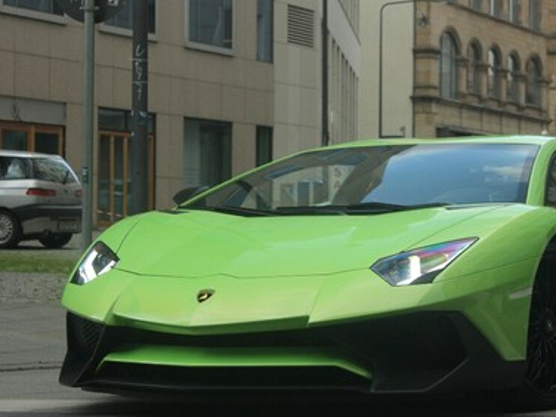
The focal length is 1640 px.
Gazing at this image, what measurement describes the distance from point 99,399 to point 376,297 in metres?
1.83

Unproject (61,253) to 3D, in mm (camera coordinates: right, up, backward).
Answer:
(-3070, -641, -23363)

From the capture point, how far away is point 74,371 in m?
6.73

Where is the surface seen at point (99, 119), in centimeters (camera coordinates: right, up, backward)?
(-417, 210, -3864)

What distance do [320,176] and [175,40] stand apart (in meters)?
33.7

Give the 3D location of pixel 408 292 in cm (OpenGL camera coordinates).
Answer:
(49, -32, -616)

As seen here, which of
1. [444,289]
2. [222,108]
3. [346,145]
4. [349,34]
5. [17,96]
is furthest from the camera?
[349,34]

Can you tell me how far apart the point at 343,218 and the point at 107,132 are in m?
32.4

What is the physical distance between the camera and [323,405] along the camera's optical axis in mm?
7097

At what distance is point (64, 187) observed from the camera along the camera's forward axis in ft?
84.8

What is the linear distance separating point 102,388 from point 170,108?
34.5 meters

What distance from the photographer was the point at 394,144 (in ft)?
26.0

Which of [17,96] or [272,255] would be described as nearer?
[272,255]

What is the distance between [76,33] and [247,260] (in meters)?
31.5

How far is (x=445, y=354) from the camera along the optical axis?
622cm

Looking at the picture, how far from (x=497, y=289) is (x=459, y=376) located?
0.38 metres

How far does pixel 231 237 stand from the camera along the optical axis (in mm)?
6883

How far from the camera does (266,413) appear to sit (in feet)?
22.6

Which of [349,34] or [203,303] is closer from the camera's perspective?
[203,303]

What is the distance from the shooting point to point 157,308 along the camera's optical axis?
6419mm

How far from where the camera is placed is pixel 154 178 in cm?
4048

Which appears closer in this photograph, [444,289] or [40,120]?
[444,289]

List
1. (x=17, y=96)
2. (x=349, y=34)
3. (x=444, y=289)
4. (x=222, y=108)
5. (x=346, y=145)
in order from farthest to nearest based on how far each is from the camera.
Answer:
(x=349, y=34)
(x=222, y=108)
(x=17, y=96)
(x=346, y=145)
(x=444, y=289)
